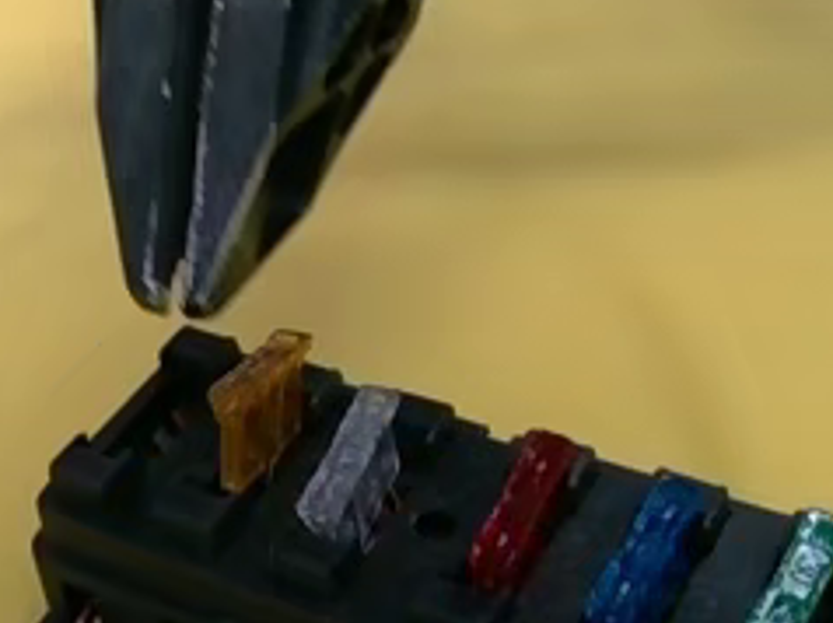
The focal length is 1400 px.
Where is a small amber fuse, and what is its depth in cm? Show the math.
Pixel: (257, 404)
Opposite edges: (248, 486), (261, 347)
Span in the image = √((261 − 248)² + (486 − 347)²) = 140 px
Actual span ≈ 1.6 cm
Distance from the camera = focal length × actual span / span in the image = 1400 × 1.6 / 140 = 16.0 cm
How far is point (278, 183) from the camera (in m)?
0.141
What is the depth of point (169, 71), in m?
0.138
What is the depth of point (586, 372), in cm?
21.1
